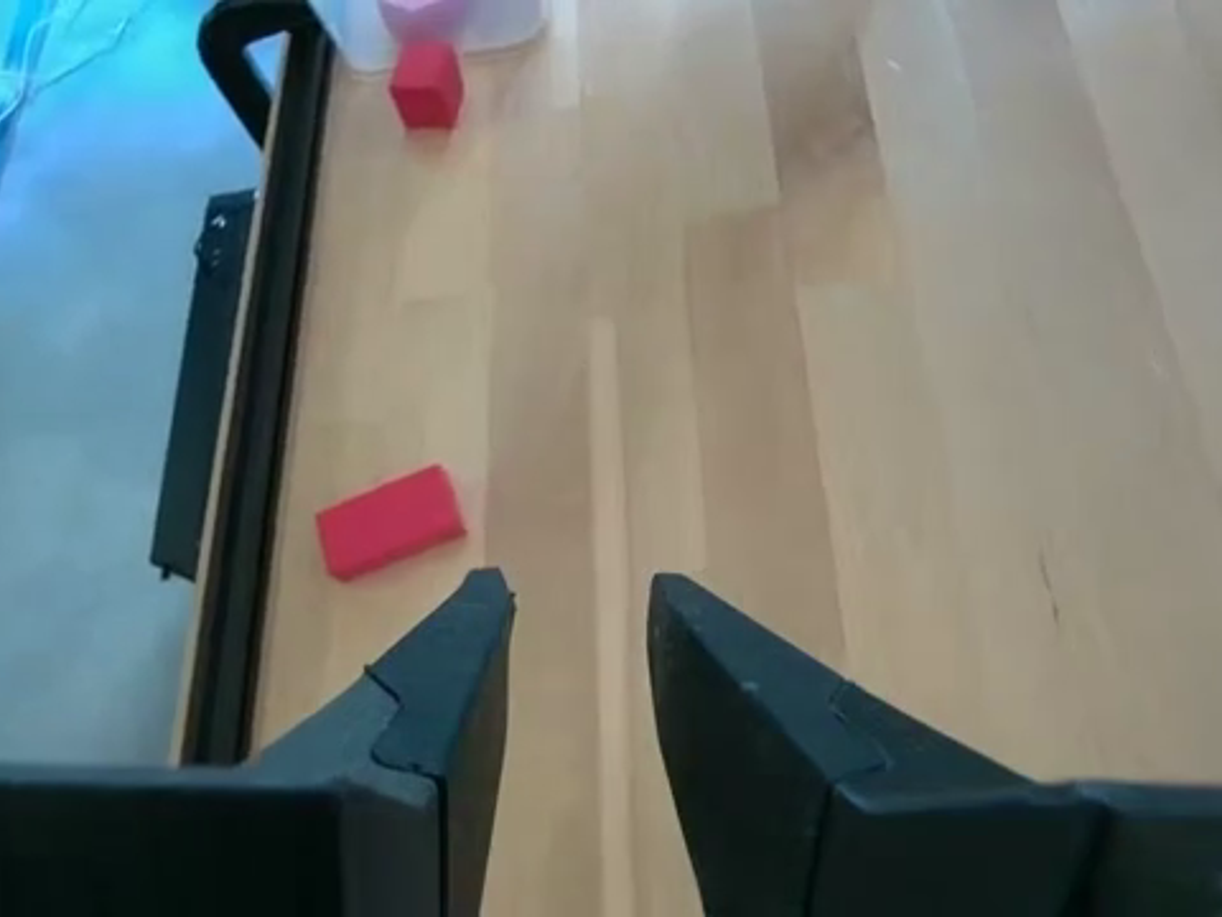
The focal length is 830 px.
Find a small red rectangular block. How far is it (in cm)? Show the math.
Location: (393, 520)
Edges: (322, 549), (453, 498)
Size in pixels = √((453 − 322)² + (549 − 498)²) = 141 px
True size ≈ 6.1 cm
Distance = focal length × true size ÷ size in pixels = 830 × 6.1 ÷ 141 = 35.9 cm
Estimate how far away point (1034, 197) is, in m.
0.364
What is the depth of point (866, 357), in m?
0.352
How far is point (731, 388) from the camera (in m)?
0.361
